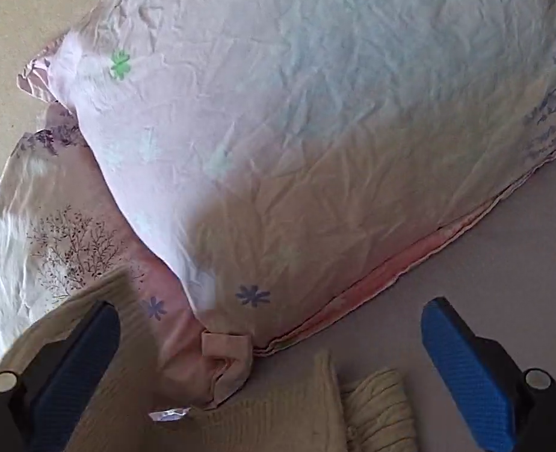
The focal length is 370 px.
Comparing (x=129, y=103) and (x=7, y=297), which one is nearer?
(x=129, y=103)

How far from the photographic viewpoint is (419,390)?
7.73 inches

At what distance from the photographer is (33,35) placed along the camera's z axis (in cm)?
33.3

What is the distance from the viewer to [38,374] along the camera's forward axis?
70 millimetres

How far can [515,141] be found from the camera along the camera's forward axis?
206 millimetres

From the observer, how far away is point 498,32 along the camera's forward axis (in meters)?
0.173

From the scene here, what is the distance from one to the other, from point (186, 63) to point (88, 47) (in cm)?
11.4

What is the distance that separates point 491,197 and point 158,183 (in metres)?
0.244

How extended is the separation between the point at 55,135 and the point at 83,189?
8.4cm

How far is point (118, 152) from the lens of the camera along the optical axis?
0.881 ft

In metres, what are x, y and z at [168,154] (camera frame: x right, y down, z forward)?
(-0.076, -0.049, 0.244)

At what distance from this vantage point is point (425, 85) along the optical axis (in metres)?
0.192

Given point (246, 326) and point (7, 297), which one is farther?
point (7, 297)

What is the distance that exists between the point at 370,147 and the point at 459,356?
5.91 inches

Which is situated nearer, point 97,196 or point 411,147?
point 411,147

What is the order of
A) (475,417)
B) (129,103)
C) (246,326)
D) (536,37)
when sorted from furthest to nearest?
1. (246,326)
2. (129,103)
3. (536,37)
4. (475,417)

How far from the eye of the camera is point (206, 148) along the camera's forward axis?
0.231 m

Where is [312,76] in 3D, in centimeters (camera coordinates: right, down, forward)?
(2.0, -8.6, 19.9)

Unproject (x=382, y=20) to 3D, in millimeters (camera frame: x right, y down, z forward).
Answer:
(60, -116, 181)

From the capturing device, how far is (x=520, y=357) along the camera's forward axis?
16.0cm

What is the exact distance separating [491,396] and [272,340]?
257 mm

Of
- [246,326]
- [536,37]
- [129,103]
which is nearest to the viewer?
[536,37]

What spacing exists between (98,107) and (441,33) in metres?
0.257
